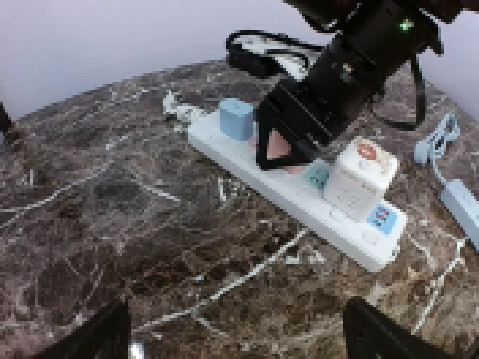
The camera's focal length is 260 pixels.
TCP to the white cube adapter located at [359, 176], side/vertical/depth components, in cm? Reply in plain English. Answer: Head 11.0 centimetres right, 0.4 centimetres up and 13.3 centimetres forward.
